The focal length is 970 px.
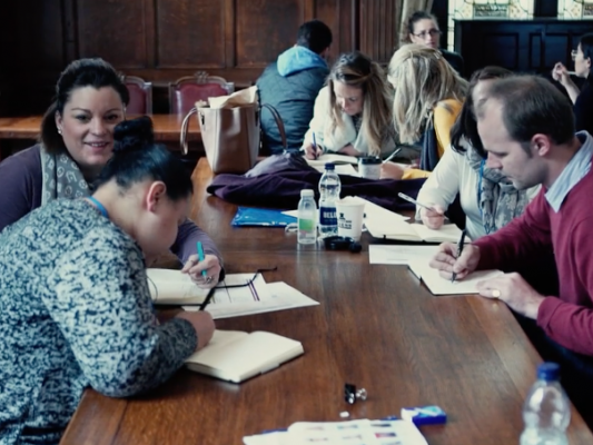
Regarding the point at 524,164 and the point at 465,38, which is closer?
the point at 524,164

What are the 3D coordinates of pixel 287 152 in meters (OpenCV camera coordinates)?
(-0.03, -0.27, 3.79)

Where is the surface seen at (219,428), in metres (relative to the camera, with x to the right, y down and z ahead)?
(-0.13, 0.34, 1.60)

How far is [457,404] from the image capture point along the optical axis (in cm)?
169

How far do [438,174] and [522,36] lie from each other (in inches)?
169

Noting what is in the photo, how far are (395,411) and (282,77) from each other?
3735 mm

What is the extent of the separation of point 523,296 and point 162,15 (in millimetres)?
5286

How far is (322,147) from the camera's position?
4.31 meters

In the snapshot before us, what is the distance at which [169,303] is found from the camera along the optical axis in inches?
88.9

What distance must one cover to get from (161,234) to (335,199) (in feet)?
3.70

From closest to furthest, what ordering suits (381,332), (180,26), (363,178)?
1. (381,332)
2. (363,178)
3. (180,26)

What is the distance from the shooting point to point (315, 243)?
283cm

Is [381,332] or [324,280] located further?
[324,280]

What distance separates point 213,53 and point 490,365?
5493 millimetres

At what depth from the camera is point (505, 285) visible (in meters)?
2.26

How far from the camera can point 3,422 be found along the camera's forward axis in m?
1.76

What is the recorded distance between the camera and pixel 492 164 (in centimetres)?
237

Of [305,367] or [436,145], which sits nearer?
[305,367]

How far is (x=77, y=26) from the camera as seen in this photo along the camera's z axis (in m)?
6.99

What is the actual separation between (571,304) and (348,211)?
0.79 meters

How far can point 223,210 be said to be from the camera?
10.8 ft

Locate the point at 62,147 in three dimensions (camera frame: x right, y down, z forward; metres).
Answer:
(-0.65, -0.21, 2.70)

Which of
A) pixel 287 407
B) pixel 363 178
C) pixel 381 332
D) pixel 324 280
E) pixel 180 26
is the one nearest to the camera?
pixel 287 407
